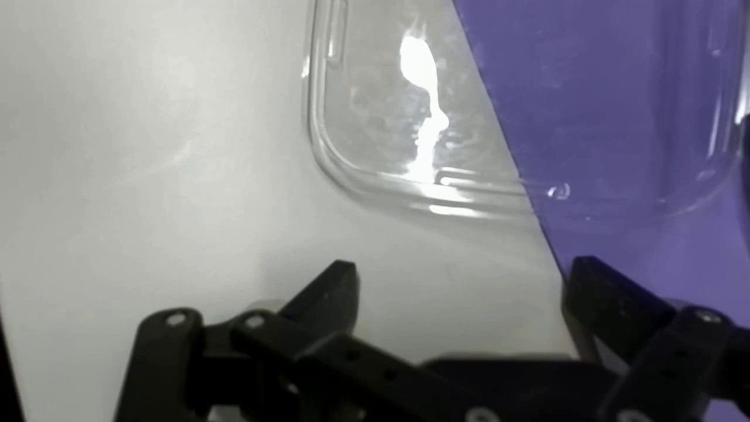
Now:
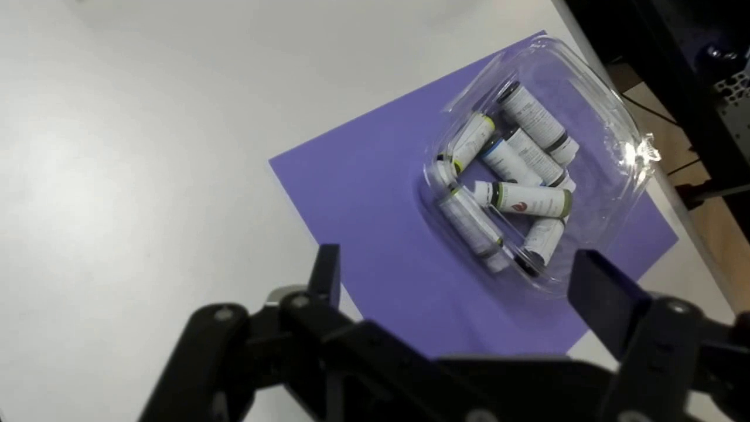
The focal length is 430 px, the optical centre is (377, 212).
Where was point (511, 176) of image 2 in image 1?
out of view
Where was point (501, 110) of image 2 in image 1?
out of view
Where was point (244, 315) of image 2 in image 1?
on the gripper
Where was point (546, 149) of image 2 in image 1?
out of view
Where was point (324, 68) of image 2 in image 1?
out of view
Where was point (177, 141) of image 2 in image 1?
out of view
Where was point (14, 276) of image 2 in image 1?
out of view
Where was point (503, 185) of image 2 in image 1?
out of view
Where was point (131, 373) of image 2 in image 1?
[167, 112]
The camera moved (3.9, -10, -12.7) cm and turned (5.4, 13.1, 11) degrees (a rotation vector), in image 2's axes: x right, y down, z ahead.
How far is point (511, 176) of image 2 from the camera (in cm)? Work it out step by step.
Same point in image 1: out of view, so can't triangulate
Estimated depth ≈ 36.5 cm
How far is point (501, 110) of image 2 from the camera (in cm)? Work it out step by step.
Same point in image 1: out of view, so can't triangulate
Estimated depth ≈ 37.9 cm
